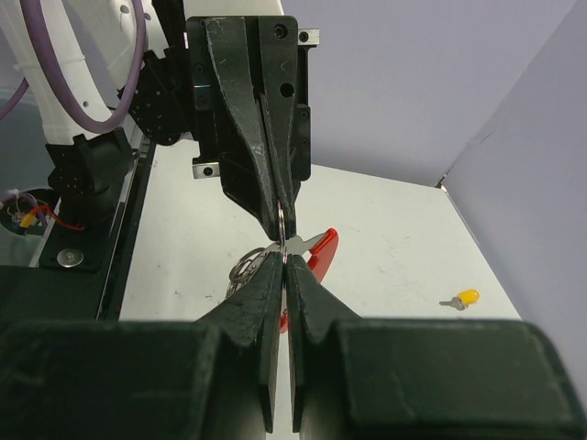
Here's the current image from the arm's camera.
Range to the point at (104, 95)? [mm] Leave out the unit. 688
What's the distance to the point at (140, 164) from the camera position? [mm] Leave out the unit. 643
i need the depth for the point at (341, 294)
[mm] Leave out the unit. 582
